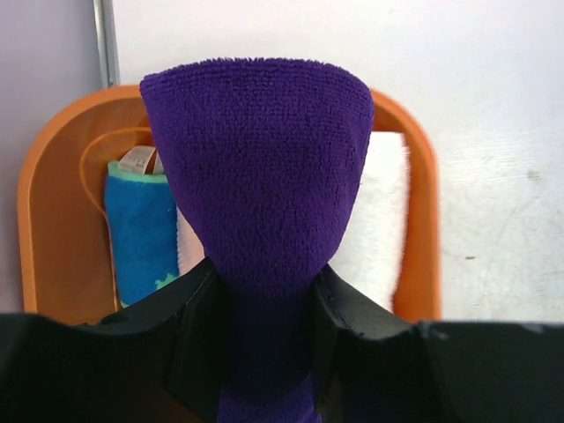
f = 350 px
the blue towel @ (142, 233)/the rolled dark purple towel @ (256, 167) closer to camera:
The rolled dark purple towel
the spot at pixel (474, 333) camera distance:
3.3cm
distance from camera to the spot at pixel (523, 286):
42.9cm
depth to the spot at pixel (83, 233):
27.5cm
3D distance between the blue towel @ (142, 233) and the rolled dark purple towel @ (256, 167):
23.3cm
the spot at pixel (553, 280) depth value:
43.3cm
